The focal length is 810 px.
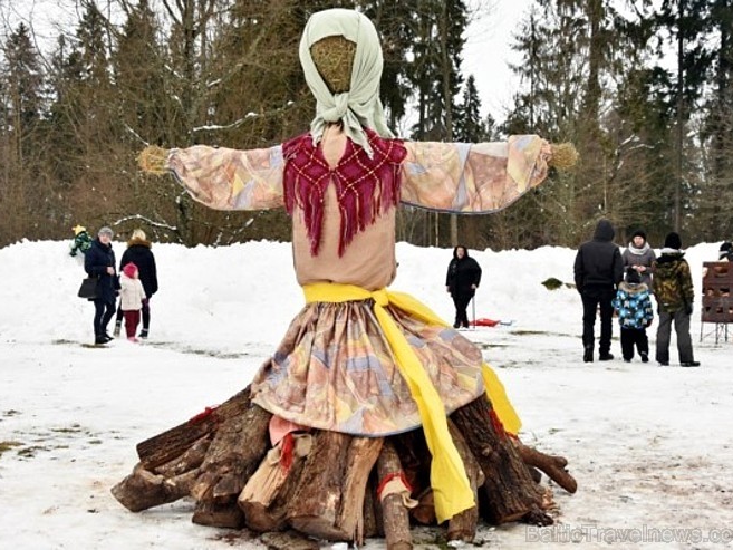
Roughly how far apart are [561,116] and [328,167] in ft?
83.6

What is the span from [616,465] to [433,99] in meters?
26.9

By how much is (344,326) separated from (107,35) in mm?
19395

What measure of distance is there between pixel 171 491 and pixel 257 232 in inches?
712

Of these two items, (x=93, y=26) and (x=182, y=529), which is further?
(x=93, y=26)

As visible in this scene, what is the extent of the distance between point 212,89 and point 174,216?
365 centimetres

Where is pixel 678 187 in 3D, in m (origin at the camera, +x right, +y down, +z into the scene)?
(11.80, -3.29, 30.57)

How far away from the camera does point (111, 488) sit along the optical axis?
4534 mm

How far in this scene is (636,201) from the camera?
30942 millimetres

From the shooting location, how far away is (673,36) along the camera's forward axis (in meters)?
31.6

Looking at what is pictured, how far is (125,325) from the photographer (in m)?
13.4

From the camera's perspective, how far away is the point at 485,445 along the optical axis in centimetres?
398

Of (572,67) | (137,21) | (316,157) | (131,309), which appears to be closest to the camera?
(316,157)

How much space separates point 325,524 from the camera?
3492 millimetres

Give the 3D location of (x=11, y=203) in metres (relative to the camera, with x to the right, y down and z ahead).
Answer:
(-13.07, -2.63, 29.74)

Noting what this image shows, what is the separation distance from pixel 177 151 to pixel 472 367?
2034mm

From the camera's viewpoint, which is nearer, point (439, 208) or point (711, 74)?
point (439, 208)

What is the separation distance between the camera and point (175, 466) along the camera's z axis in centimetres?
415

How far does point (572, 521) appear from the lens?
3.95 metres

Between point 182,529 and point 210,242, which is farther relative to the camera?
point 210,242

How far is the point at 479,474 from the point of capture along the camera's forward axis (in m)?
3.85

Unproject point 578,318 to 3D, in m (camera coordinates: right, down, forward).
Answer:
(4.57, 0.94, 17.42)

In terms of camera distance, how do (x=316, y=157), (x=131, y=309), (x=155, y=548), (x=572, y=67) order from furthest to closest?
(x=572, y=67), (x=131, y=309), (x=316, y=157), (x=155, y=548)
